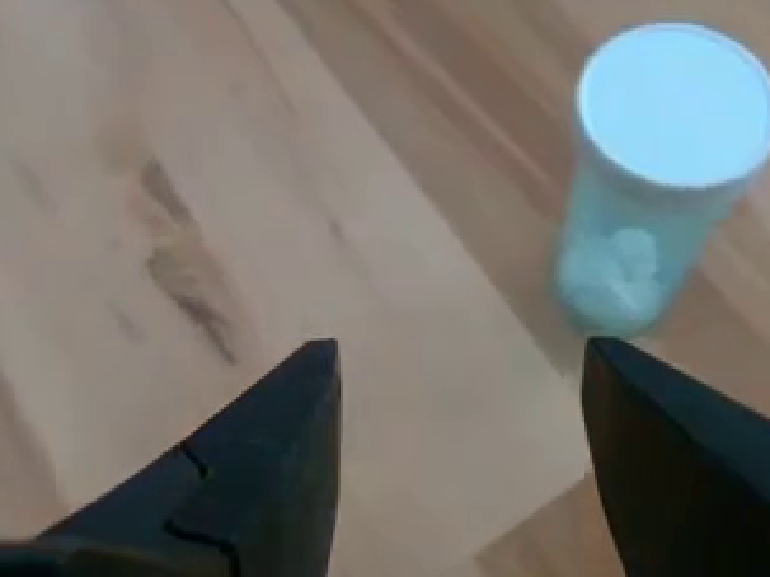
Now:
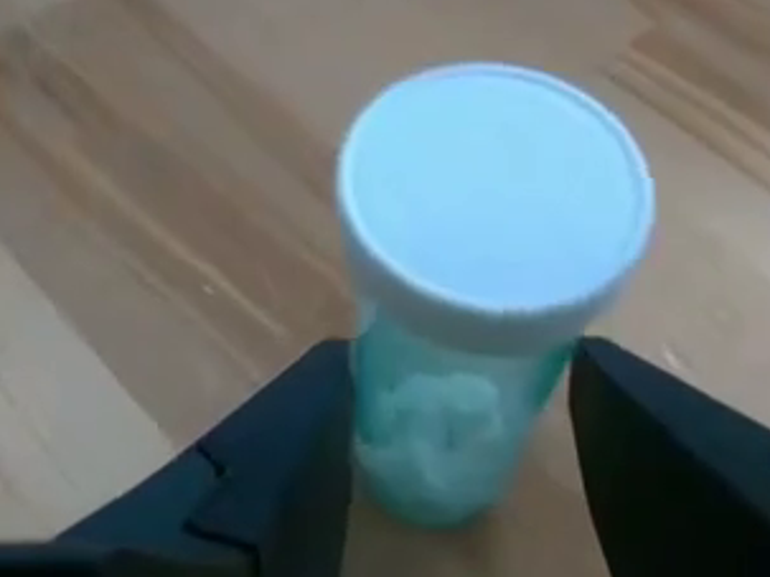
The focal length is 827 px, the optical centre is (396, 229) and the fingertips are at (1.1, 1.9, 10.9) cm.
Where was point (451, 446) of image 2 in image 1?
[629, 279]
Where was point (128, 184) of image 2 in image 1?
[431, 50]
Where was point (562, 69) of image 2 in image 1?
out of view
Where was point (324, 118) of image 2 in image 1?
[582, 10]
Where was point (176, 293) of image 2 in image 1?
[465, 137]
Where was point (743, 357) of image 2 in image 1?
out of view
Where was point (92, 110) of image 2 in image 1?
out of view
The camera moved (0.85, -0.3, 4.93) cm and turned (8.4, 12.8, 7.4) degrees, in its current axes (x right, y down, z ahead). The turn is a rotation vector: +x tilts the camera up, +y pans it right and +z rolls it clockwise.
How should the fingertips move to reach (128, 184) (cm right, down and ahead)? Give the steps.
Match in image 1: (431, 50)
Lens distortion: small
Without the rotation = (431, 50) rotated by (-8.4, -12.8, -7.4) degrees = (230, 181)
Parallax in x = 230 − 128 = 102 px
Pixels from centre = 230 − 396 = -166 px
Depth = (focal length × move right − pixels from centre × move ahead) / parallax = (827 × 0.85 − (-166) × 4.93) / 102 = (702.95 − (-818.38)) / 102 = 1521.33 / 102 = 14.9 cm
Right of the camera = (x − centre x) × depth / focal length = (128 − 396) × 14.9 / 827 = -4.8 cm
Down from the camera = (y − centre y) × depth / focal length = (184 − 229) × 14.9 / 827 = -0.8 cm
Offset = (right, down, depth) − fingertips = (-4.8, -0.8, 14.9) − (1.1, 1.9, 10.9) = (-5.9, -2.7, 4.0) cm
Is that point where the fingertips would close? no
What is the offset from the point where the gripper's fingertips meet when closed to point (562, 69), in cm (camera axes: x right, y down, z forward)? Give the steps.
Match in image 1: out of view, so can't triangulate
Depth by eye ≈ 16.3 cm
Right of the camera = (x − centre x) × depth / focal length = (562 − 396) × 16.3 / 827 = 3.3 cm
Down from the camera = (y − centre y) × depth / focal length = (69 − 229) × 16.3 / 827 = -3.2 cm
Offset = (right, down, depth) − fingertips = (3.3, -3.2, 16.3) − (1.1, 1.9, 10.9) = (2.2, -5.1, 5.4) cm
Is that point where the fingertips would close? no
